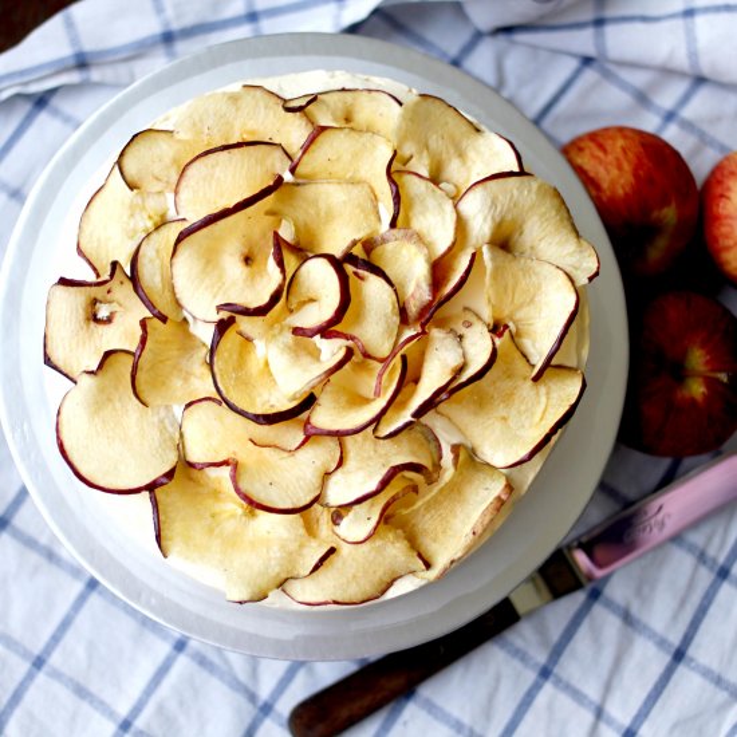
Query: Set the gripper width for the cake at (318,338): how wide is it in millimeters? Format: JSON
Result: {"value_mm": 216}
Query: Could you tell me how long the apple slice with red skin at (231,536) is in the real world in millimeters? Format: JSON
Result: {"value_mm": 71}
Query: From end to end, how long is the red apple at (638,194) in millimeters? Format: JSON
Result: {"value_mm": 74}
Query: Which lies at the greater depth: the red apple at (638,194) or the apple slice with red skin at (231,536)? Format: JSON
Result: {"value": "red apple"}
